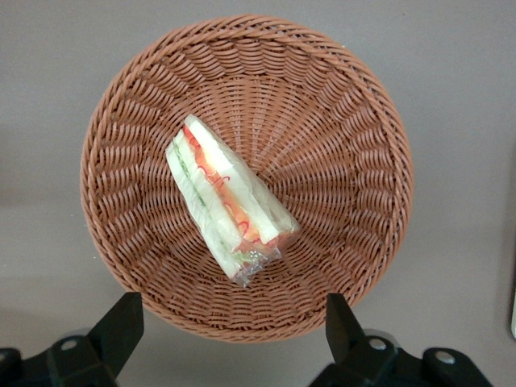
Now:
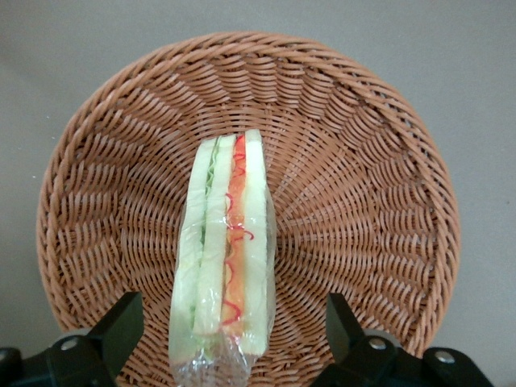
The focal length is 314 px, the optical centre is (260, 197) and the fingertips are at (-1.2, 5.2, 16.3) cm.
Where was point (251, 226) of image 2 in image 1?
[224, 172]
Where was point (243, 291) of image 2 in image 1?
[241, 209]
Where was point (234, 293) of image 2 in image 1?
[238, 215]
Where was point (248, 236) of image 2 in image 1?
[226, 179]
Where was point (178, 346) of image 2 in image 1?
[226, 265]
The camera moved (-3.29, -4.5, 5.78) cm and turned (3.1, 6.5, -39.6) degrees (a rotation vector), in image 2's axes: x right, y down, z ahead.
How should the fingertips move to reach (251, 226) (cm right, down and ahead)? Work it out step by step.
Match in image 1: (224, 172)
Lens distortion: small
Without the rotation = (224, 172) rotated by (-3.1, -6.5, 39.6) degrees = (209, 158)
Shift in y = 158 - 226 = -68 px
Pixels from centre = 158 - 197 = -39 px
Depth = (focal length * move down - pixels from centre * move ahead) / shift = (314 * (-4.5) - (-39) * 5.78) / (-68) = (-1413 - (-225.42)) / (-68) = -1187.58 / (-68) = 17.5 cm
Right of the camera = (x - centre x) * depth / focal length = (251 - 260) * 17.5 / 314 = -0.5 cm
Down from the camera = (y - centre y) * depth / focal length = (226 - 197) * 17.5 / 314 = 1.6 cm
From the fingertips = (right, down, depth) - fingertips = (-0.5, 1.6, 17.5) - (-1.2, 5.2, 16.3) = (0.7, -3.6, 1.2) cm
Is that point where the fingertips would close? no
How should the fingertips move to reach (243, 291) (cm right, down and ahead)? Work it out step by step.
Match in image 1: (241, 209)
Lens distortion: small
Without the rotation = (241, 209) rotated by (-3.1, -6.5, 39.6) degrees = (198, 198)
Shift in y = 198 - 291 = -93 px
Pixels from centre = 198 - 197 = 1 px
Depth = (focal length * move down - pixels from centre * move ahead) / shift = (314 * (-4.5) - 1 * 5.78) / (-93) = (-1413 - 5.78) / (-93) = -1418.78 / (-93) = 15.3 cm
Right of the camera = (x - centre x) * depth / focal length = (243 - 260) * 15.3 / 314 = -0.8 cm
Down from the camera = (y - centre y) * depth / focal length = (291 - 197) * 15.3 / 314 = 4.6 cm
From the fingertips = (right, down, depth) - fingertips = (-0.8, 4.6, 15.3) - (-1.2, 5.2, 16.3) = (0.4, -0.6, -1.0) cm
Is that point where the fingertips would close? yes
